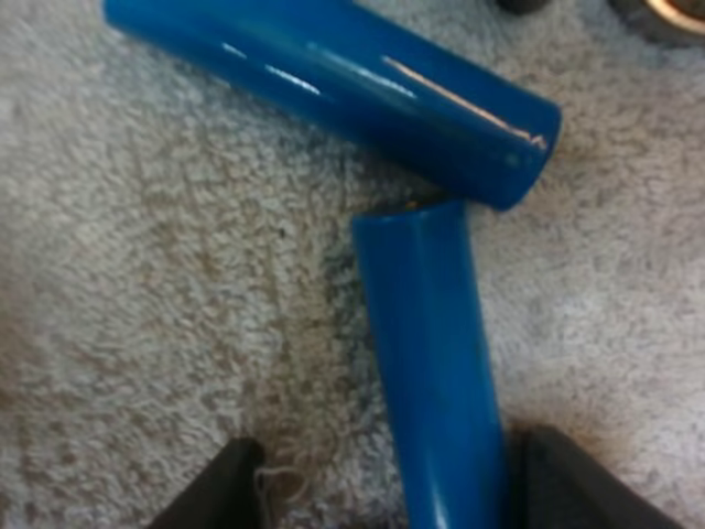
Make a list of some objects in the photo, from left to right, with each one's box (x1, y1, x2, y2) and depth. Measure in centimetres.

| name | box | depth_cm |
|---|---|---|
| small black object | [148, 439, 264, 529] | 8.3 |
| small black object | [521, 427, 682, 529] | 8.9 |

